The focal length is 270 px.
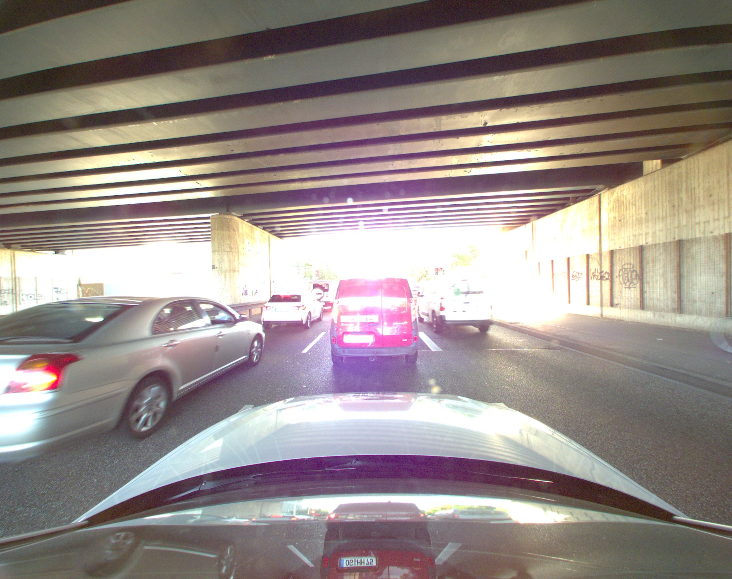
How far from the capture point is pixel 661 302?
319 inches

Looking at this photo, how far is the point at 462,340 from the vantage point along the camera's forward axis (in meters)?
7.71

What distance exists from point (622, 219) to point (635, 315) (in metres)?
3.20

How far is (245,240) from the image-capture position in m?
13.7

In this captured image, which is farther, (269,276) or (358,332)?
(269,276)

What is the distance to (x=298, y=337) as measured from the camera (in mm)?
8573

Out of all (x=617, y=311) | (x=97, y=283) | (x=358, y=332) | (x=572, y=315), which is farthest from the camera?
(x=97, y=283)

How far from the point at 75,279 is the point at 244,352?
30158 mm

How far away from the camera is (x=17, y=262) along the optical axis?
20.0 metres

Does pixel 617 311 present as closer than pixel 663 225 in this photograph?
No

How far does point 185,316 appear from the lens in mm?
3806

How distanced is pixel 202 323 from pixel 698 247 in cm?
1155

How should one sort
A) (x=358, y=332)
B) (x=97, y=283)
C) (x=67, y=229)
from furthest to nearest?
(x=97, y=283), (x=67, y=229), (x=358, y=332)

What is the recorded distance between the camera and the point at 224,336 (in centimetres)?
431

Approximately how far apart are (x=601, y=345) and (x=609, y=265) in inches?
217

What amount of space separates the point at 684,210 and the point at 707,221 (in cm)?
66

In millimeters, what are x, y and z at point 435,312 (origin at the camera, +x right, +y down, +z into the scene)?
(2178, 837, 9348)

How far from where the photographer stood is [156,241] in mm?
20654

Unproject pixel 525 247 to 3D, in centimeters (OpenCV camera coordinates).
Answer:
(861, -224, 1531)

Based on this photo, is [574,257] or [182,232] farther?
[182,232]

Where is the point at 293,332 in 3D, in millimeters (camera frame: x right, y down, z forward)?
(-2686, 1540, 9493)

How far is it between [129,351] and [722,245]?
11645 millimetres

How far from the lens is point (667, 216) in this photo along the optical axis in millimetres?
7900
